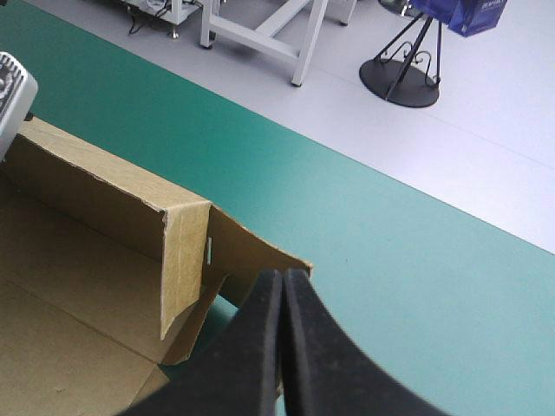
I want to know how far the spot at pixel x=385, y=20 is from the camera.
Roughly 293.9 cm.

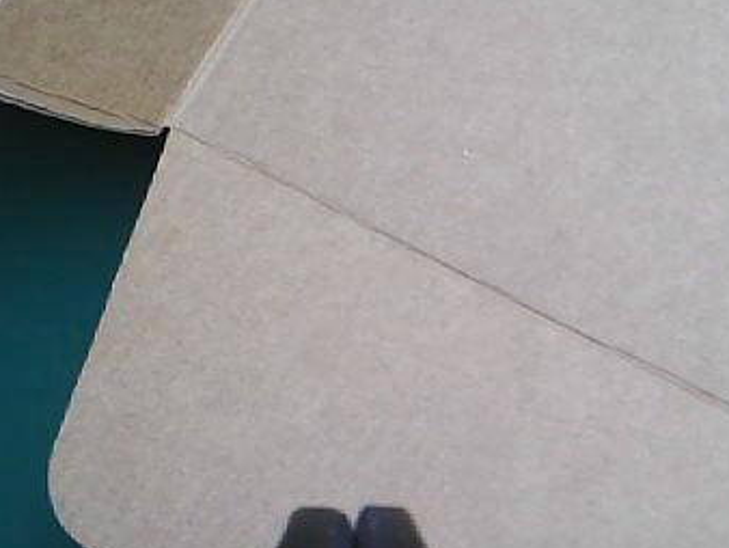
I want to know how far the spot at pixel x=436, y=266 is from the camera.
Roughly 25.3 cm.

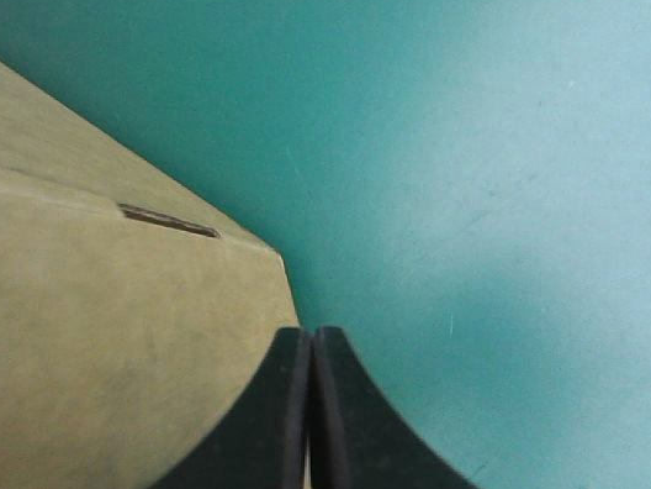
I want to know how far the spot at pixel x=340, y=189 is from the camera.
Roughly 26.0 cm.

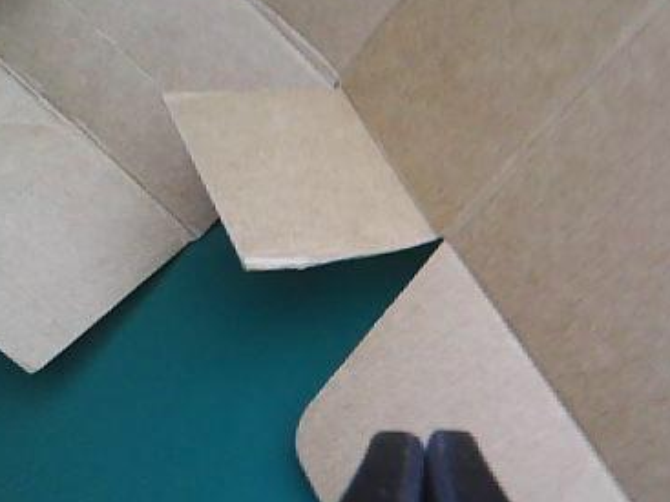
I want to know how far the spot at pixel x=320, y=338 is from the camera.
Roughly 39.9 cm.

